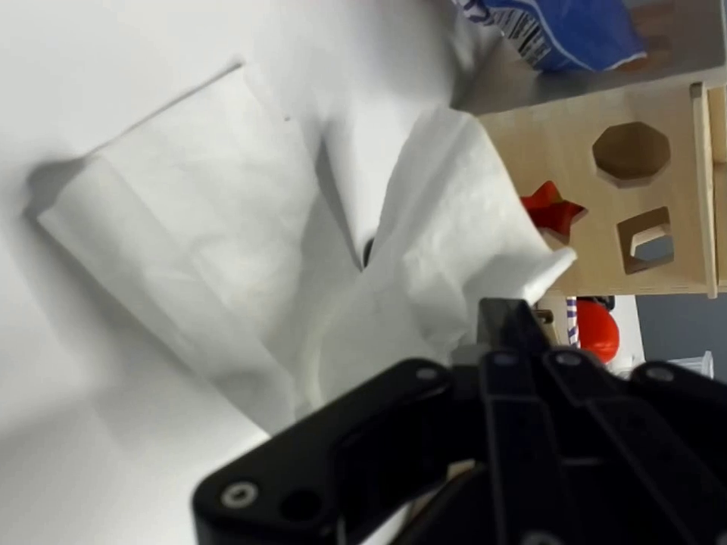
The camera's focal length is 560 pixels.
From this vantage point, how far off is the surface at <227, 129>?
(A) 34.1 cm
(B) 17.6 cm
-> (B)
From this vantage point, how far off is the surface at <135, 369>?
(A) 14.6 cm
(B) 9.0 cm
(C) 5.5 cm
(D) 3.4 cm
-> (A)
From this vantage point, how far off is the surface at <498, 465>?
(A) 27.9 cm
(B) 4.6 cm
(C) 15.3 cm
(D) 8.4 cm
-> (D)
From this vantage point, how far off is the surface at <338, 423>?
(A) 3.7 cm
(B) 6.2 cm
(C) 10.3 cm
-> (C)
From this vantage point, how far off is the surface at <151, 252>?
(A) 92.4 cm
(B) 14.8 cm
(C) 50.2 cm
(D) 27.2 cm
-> (B)
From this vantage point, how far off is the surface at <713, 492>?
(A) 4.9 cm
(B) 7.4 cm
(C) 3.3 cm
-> (B)
